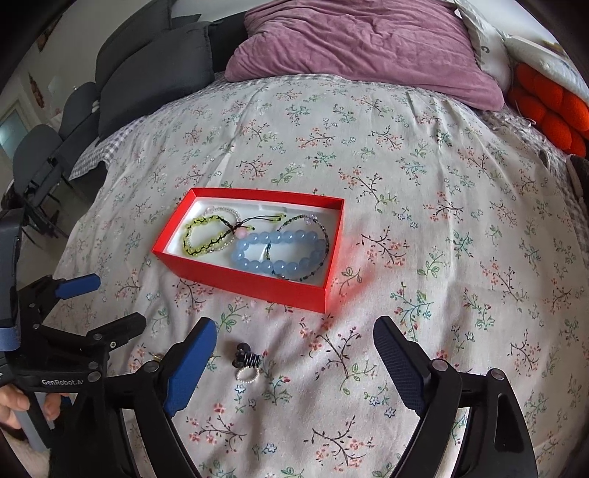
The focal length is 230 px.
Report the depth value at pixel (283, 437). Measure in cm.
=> Estimated at 14.6 cm.
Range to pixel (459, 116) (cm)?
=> That's 27.7 cm.
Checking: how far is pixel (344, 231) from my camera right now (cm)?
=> 24.4 cm from the camera.
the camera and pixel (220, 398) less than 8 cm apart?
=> nope
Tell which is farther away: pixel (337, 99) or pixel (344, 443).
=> Farther: pixel (337, 99)
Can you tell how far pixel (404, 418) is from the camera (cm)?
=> It's roughly 13.9 cm from the lens.
